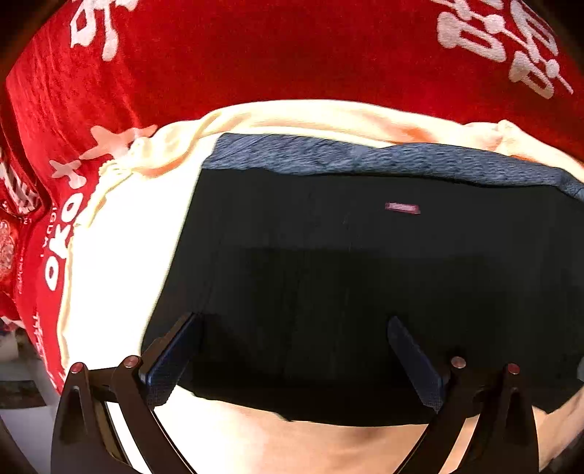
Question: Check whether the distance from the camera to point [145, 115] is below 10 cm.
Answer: nope

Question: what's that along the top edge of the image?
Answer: It's a red plush fabric, likely a blanket, with pale lettering and shapes on it.

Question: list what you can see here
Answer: A dark folded cloth with a blue-grey edge, a pale cream or peach cloth, a red patterned fabric, and the gripper's two dark fingers.

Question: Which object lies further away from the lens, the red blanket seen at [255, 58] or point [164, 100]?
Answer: point [164, 100]

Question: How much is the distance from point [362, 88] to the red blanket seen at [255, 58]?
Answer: around 9.9 cm

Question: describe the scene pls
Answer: A dark piece of cloth with a blue-grey band along its top edge lies on a pale cream or peach cloth. Red fabric with pale patterns is spread behind and to the left. Two dark gripper fingers reach in from the bottom of the frame.

